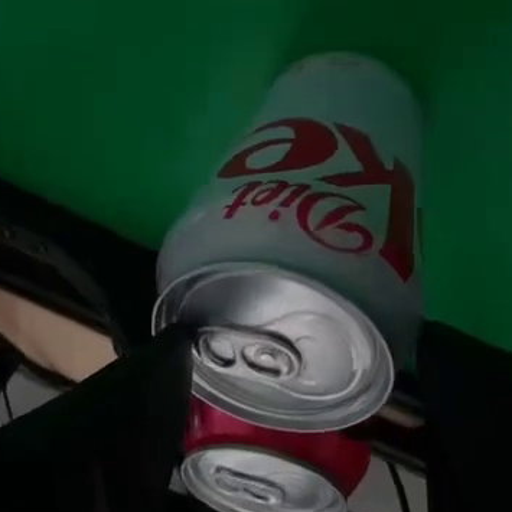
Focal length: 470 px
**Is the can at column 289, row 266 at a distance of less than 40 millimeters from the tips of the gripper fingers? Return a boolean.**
true

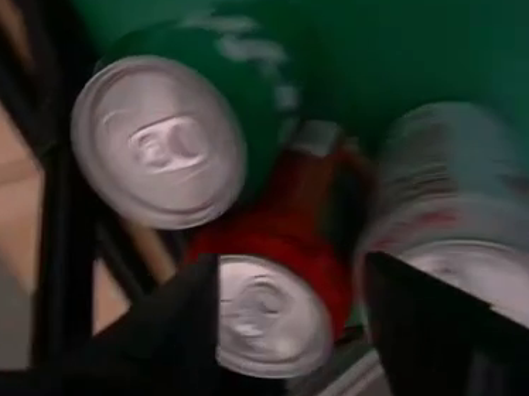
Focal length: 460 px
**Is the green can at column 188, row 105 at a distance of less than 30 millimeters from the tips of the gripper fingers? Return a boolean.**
false

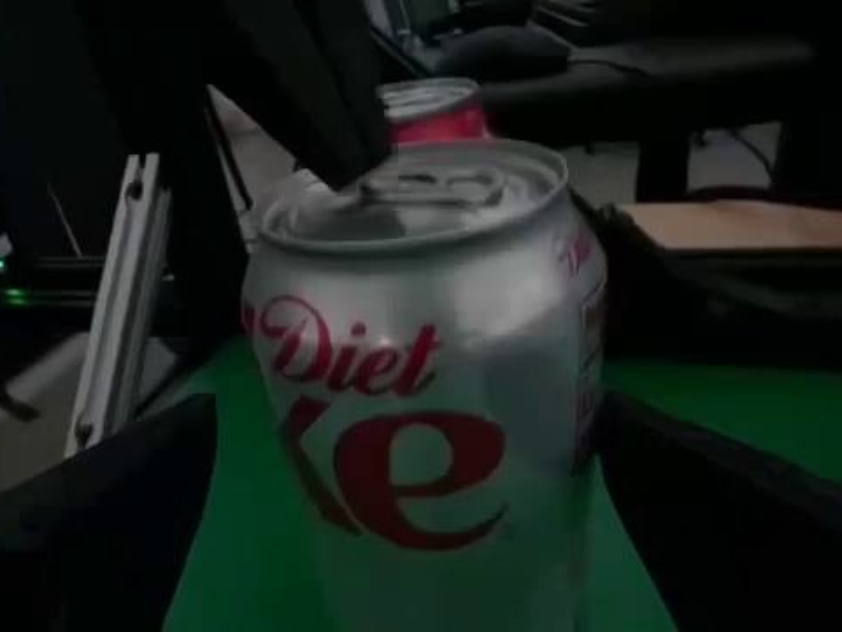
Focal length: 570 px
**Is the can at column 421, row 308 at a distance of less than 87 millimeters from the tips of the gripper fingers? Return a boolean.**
true

